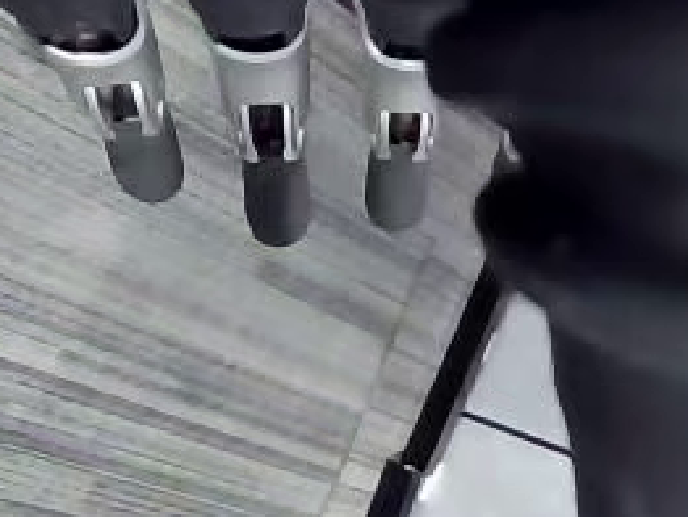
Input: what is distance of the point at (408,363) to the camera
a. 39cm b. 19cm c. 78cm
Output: c
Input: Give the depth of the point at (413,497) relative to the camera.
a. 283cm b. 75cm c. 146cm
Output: b
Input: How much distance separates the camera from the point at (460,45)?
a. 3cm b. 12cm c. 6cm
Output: c
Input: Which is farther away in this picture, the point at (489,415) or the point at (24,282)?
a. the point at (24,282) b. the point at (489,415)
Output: b
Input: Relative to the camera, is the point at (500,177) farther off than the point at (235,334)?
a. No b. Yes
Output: a
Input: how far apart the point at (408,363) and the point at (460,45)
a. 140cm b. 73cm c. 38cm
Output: b
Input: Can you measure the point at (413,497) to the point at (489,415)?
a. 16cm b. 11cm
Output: b
